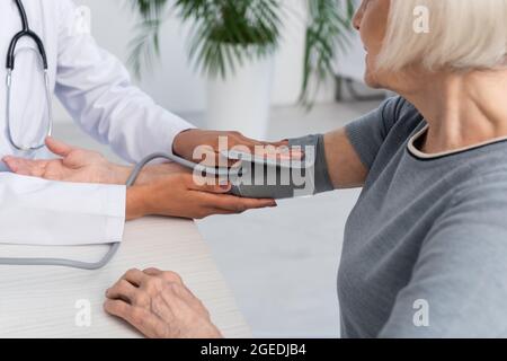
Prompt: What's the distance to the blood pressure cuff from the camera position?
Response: approximately 1.73 m

